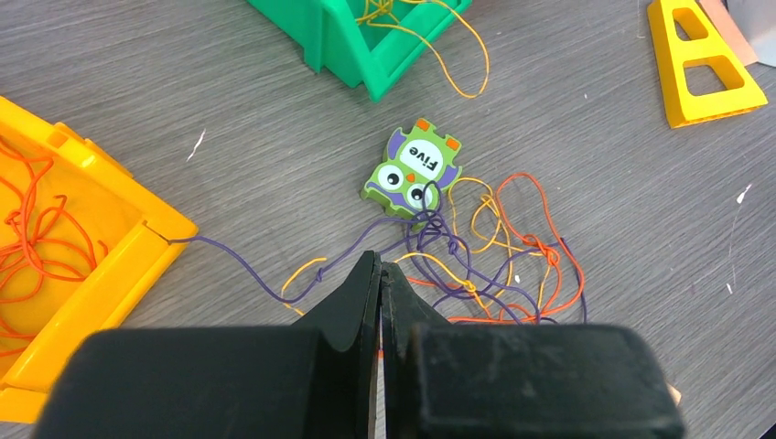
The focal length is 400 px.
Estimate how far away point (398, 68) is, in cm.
26.5
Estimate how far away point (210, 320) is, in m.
0.240
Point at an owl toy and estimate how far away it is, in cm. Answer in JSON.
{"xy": [418, 155], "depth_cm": 27.2}
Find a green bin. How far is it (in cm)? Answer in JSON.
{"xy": [367, 54], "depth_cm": 24.3}
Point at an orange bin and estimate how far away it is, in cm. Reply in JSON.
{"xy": [90, 308], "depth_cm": 19.5}
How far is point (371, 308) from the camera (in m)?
0.094
